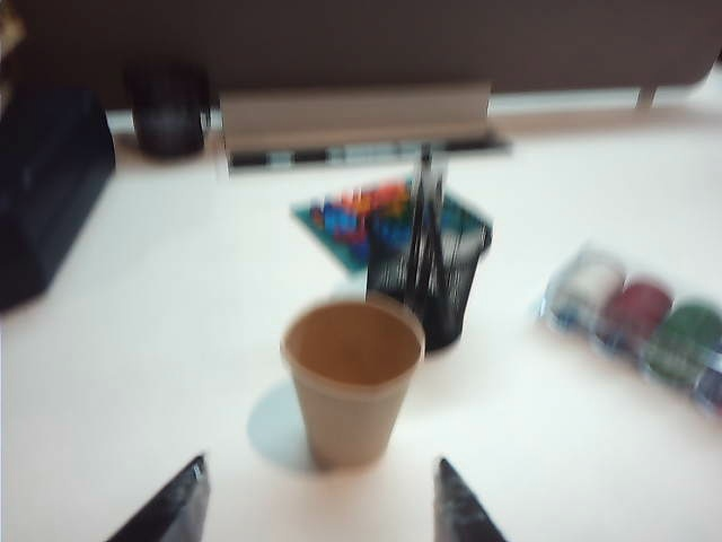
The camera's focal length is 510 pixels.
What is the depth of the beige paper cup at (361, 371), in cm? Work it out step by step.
Actual size ≈ 9.3 cm
Edges: (340, 300), (384, 450)
Apparent size = sqrt((384 - 340)^2 + (450 - 300)^2) = 156 px
Distance from the camera = focal length * actual size / apparent size = 510 * 9.3 / 156 = 30.4 cm
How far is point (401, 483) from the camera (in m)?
0.311
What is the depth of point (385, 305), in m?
0.299
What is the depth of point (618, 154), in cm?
69.3
